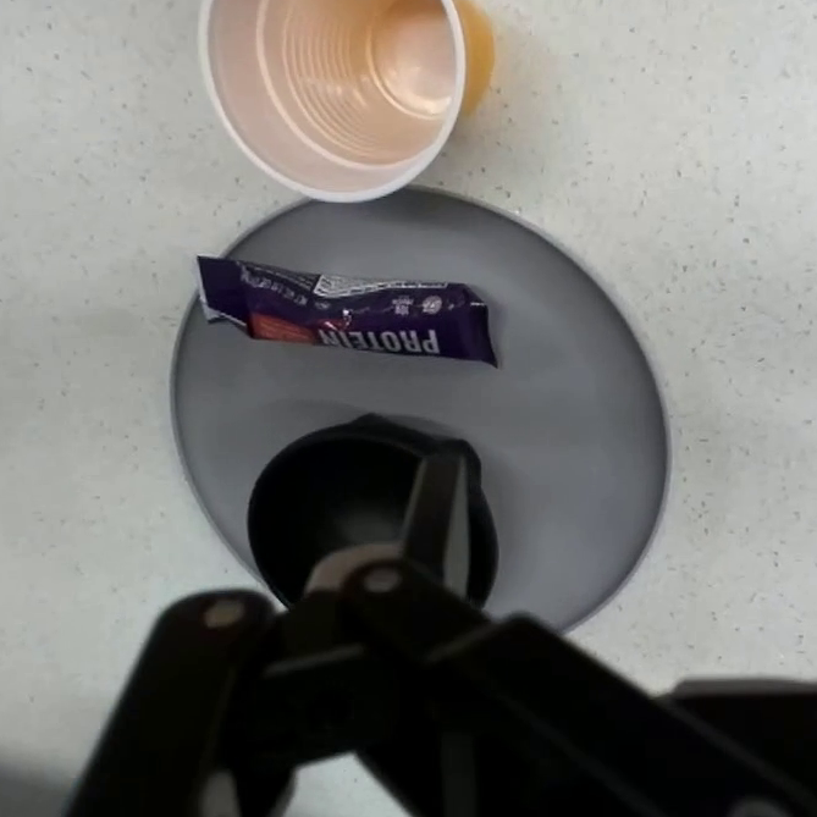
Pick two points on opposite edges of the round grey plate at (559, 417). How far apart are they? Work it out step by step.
Physical size ≈ 26.1 cm
Edge pixels: (177, 351), (667, 440)
Apparent size = √((667 - 177)² + (440 - 351)²) = 498 px
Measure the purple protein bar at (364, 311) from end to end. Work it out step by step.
Physical size ≈ 14.5 cm
Edge pixels: (199, 293), (488, 326)
Apparent size = √((488 - 199)² + (326 - 293)²) = 291 px
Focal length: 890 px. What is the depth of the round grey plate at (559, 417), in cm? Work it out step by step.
Distance = focal length · physical size / apparent size = 890 · 26.1 / 498 = 46.6 cm
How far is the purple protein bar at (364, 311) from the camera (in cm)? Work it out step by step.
Distance = focal length · physical size / apparent size = 890 · 14.5 / 291 = 44.3 cm
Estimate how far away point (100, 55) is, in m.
0.431
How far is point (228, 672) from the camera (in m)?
0.094
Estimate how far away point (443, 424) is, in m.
0.466
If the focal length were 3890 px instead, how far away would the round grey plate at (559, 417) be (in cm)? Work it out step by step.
Distance = focal length · physical size / apparent size = 3890 · 26.1 / 498 = 203.9 cm
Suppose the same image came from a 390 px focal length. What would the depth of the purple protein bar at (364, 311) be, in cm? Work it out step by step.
Distance = focal length · physical size / apparent size = 390 · 14.5 / 291 = 19.4 cm
